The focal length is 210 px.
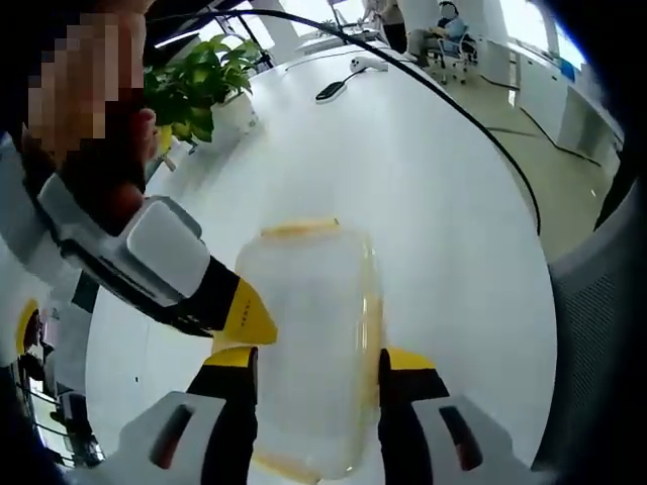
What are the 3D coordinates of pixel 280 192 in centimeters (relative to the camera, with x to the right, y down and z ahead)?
(-5.9, -8.5, 30.6)

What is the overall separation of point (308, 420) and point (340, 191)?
262mm

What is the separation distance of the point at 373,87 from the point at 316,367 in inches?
23.06

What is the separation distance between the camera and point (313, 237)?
246mm

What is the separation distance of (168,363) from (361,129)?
1.616 feet

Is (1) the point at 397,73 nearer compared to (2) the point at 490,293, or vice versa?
(2) the point at 490,293

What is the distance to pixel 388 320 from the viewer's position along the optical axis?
17.6 centimetres

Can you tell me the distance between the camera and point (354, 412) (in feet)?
0.472

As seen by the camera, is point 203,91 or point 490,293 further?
point 203,91

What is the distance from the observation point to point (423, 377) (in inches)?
2.75

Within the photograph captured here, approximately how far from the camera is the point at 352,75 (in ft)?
1.649

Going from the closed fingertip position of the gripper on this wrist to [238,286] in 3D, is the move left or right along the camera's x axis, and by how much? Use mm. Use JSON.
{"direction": "left", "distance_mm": 30}

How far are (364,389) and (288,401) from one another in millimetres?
73

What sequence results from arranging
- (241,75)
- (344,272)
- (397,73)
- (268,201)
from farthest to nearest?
(397,73), (241,75), (268,201), (344,272)

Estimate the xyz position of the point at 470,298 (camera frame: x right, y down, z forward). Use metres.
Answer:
(0.136, 0.044, 0.156)

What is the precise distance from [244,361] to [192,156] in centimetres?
74.4

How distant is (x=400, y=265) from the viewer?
0.196 meters

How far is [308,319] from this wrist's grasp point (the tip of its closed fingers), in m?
0.079

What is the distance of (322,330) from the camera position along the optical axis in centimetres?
19.1

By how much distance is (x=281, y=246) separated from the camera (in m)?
0.256

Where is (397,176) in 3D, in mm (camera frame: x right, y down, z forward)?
(98, -94, 249)

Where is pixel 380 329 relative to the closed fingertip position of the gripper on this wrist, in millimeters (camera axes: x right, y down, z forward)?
(55, 20, 50)

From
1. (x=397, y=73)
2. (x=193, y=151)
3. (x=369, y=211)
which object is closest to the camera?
(x=369, y=211)

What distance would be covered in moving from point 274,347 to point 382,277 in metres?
0.128

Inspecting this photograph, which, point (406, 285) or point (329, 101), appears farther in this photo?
point (329, 101)

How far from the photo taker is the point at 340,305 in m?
0.198

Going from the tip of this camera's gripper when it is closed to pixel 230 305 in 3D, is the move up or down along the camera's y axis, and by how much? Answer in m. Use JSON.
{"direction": "up", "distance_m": 0.029}
